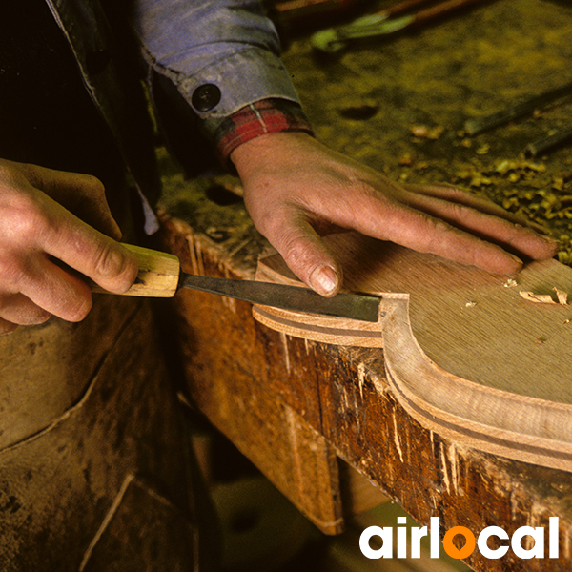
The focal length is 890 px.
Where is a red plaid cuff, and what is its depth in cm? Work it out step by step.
Pixel: (258, 124)
Endpoints: (215, 138), (301, 109)
Size in pixels = sqrt((301 - 215)**2 + (138 - 109)**2) = 91 px
True size ~ 6.5 cm
Depth = focal length * true size / size in pixels = 890 * 6.5 / 91 = 63.6 cm
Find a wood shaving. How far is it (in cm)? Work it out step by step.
Pixel: (545, 297)
Endpoints: (519, 293), (567, 298)
Size in pixels = sqrt((567 - 519)**2 + (298 - 293)**2) = 48 px
True size ~ 2.9 cm
Depth = focal length * true size / size in pixels = 890 * 2.9 / 48 = 53.8 cm
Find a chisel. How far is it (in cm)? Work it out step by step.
Pixel: (255, 293)
Endpoints: (95, 287), (378, 313)
Size in pixels = sqrt((378 - 95)**2 + (313 - 287)**2) = 284 px
True size ~ 17.2 cm
Depth = focal length * true size / size in pixels = 890 * 17.2 / 284 = 53.9 cm
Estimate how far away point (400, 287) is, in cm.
55.3
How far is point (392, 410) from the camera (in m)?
0.53
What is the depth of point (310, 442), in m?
0.72
